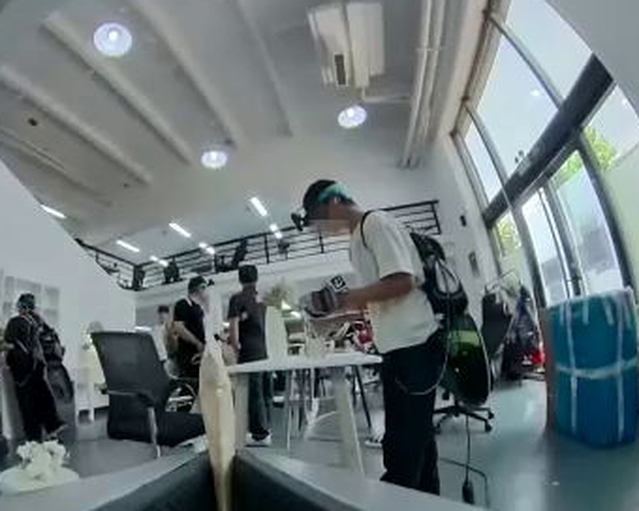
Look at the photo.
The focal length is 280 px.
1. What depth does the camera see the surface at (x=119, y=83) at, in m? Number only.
3.95
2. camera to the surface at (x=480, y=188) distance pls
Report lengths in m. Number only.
4.54
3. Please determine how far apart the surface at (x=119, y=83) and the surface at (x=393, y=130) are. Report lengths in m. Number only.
5.24
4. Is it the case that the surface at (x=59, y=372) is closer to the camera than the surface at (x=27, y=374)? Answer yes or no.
no
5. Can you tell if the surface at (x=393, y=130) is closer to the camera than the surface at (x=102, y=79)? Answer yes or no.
no
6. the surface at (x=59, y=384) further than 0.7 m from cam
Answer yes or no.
yes
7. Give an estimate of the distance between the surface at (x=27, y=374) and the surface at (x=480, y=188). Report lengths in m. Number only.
6.30
